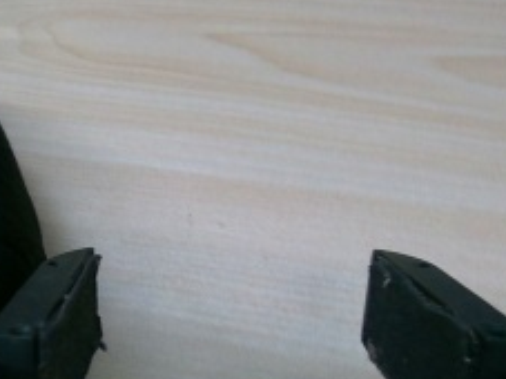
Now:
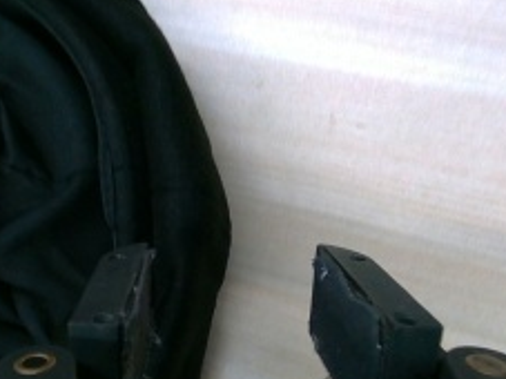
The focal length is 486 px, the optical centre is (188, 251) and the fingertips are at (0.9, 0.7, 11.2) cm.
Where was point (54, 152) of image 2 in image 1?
out of view
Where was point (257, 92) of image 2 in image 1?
[107, 195]
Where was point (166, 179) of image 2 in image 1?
out of view
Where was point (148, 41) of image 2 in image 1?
out of view
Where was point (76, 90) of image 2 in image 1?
out of view
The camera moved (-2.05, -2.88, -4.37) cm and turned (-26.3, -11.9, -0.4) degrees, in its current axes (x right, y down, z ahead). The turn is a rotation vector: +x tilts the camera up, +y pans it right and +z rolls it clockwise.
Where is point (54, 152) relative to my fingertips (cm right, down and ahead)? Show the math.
Match in image 1: out of view, so can't triangulate
Depth ≈ 15.6 cm
Right of the camera = (x − centre x) × depth / focal length = (54 − 188) × 15.6 / 486 = -4.3 cm
Down from the camera = (y − centre y) × depth / focal length = (152 − 251) × 15.6 / 486 = -3.2 cm
Offset = (right, down, depth) − fingertips = (-4.3, -3.2, 15.6) − (0.9, 0.7, 11.2) = (-5.2, -3.9, 4.4) cm
Is that point where the fingertips would close? no
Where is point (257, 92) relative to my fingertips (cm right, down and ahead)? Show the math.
Match in image 1: (107, 195)
Lens distortion: small
With the camera's turn undone = (107, 195) rotated by (26.3, 11.9, 0.4) degrees = (207, -61)
Disparity in y = -61 − 92 = -153 px
Pixels from centre = -61 − 251 = -312 px
Depth = (focal length × move down − pixels from centre × move ahead) / disparity = (486 × (-2.88) − (-312) × (-4.37)) / (-153) = (-1399.68 − 1363.44) / (-153) = -2763.12 / (-153) = 18.1 cm
Right of the camera = (x − centre x) × depth / focal length = (257 − 188) × 18.1 / 486 = 2.6 cm
Down from the camera = (y − centre y) × depth / focal length = (92 − 251) × 18.1 / 486 = -5.9 cm
Offset = (right, down, depth) − fingertips = (2.6, -5.9, 18.1) − (0.9, 0.7, 11.2) = (1.7, -6.6, 6.9) cm
Is that point where the fingertips would close? no
